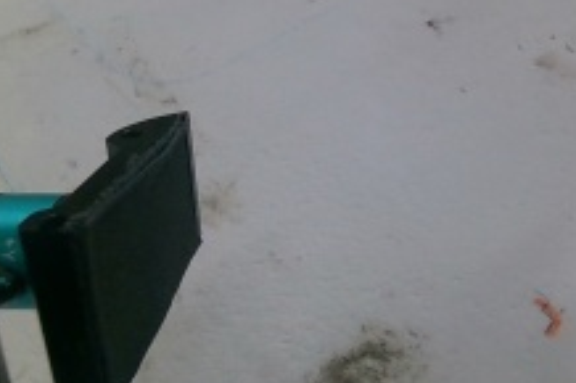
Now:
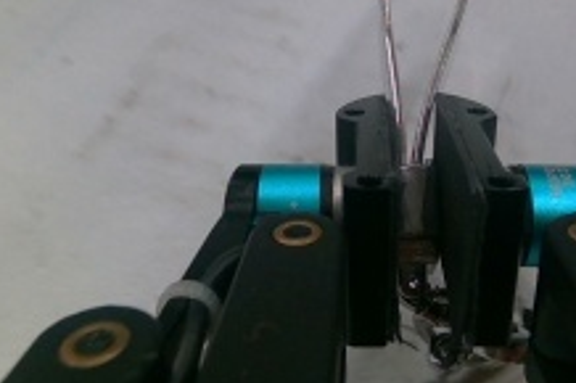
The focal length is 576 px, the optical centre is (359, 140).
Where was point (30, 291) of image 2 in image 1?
out of view
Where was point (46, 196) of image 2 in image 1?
out of view
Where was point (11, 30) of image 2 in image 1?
out of view
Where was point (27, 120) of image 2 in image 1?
out of view
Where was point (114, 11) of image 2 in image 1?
out of view
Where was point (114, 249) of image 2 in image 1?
out of view
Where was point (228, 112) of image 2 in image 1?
out of view
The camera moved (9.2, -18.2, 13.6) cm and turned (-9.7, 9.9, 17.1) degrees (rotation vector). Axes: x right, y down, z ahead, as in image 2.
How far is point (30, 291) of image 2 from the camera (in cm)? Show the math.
In image 1: out of view, so can't triangulate
Depth by eye ≈ 13.6 cm
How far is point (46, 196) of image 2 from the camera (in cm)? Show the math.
In image 1: out of view, so can't triangulate
Depth by eye ≈ 15.1 cm
